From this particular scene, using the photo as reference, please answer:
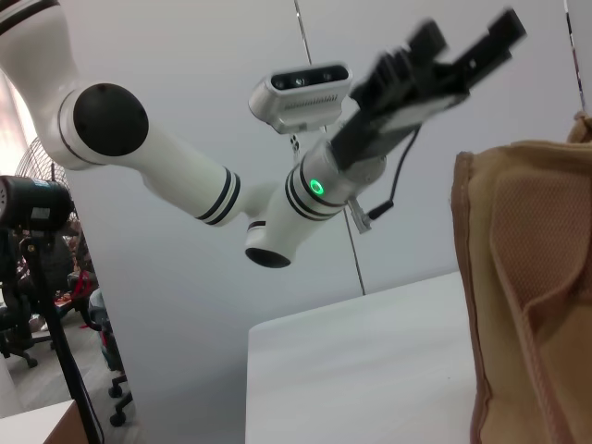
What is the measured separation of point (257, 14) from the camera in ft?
2.708

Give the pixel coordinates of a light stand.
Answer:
[37,240]

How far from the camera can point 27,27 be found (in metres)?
0.443

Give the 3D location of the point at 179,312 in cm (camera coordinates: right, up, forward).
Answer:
(-19.1, -13.8, 87.5)

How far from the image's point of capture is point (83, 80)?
49.3 centimetres

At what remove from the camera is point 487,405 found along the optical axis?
356mm

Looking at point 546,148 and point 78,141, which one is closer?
point 546,148

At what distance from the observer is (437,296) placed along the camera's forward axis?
2.588ft

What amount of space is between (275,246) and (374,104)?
235 mm

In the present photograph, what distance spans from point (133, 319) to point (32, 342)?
9.842ft

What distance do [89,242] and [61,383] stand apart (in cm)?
233.2

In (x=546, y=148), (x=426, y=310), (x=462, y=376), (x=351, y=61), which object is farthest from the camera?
(x=351, y=61)

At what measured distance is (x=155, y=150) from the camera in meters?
0.497

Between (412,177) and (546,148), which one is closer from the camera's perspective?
(546,148)

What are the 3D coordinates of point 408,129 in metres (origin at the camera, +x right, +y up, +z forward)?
(0.082, 0.073, 0.435)

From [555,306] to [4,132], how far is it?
415.4 cm

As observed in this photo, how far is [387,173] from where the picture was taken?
0.876 m

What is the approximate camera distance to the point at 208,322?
0.881 meters
